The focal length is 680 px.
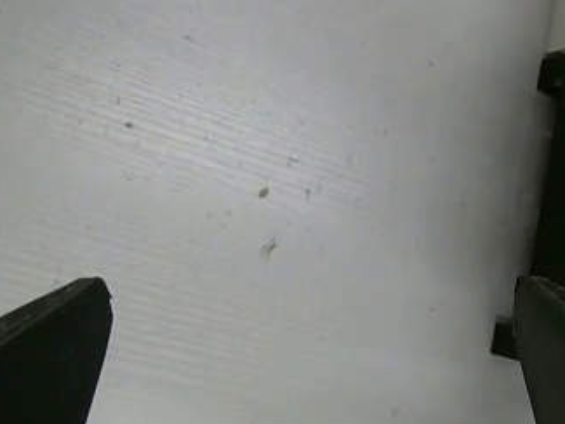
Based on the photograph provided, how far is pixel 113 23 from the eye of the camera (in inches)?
11.53

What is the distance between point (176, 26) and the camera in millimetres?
306

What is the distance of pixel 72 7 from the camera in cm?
28.5

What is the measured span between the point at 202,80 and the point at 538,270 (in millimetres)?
219

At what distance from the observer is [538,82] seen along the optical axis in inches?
16.43

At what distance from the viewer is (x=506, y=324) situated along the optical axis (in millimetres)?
399

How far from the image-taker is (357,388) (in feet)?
1.16

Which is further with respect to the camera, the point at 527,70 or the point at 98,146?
the point at 527,70

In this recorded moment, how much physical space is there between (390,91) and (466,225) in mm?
92

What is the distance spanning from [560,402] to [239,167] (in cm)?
22.2

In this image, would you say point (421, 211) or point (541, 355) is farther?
point (421, 211)

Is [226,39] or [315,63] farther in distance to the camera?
[315,63]

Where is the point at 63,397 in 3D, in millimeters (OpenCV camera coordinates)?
(-41, 35, 131)

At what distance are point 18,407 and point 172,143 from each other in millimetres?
203

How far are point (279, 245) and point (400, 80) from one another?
0.12 m

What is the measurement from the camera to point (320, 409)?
34.4 cm

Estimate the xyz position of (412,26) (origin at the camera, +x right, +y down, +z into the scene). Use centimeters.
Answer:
(7.2, -10.1, 36.9)

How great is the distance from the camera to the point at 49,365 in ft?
0.41

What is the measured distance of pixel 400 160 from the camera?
0.37 meters

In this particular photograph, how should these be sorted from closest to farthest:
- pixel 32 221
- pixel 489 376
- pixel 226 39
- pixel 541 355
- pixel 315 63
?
pixel 541 355
pixel 32 221
pixel 226 39
pixel 315 63
pixel 489 376

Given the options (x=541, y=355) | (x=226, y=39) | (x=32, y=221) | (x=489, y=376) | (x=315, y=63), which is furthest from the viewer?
(x=489, y=376)

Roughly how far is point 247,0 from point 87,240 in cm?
13.3

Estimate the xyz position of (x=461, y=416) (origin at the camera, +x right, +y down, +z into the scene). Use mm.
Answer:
(105, 120, 390)
